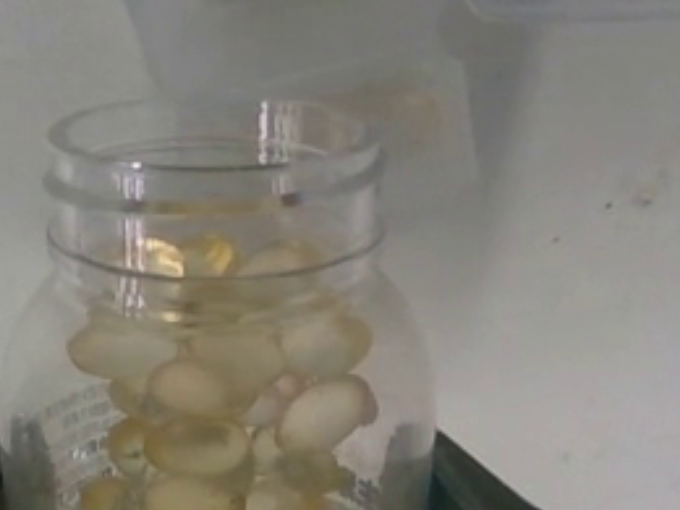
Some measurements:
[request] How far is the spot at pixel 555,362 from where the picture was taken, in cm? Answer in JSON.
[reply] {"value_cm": 20.9}
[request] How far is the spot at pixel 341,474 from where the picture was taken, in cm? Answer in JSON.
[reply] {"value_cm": 11.1}
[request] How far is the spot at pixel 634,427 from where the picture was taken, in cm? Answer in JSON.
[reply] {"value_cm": 22.6}
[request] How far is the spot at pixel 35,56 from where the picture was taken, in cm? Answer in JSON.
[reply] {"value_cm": 15.1}
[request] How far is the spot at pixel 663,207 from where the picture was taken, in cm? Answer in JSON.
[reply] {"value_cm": 18.8}
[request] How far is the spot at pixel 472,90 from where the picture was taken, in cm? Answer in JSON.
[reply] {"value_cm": 16.6}
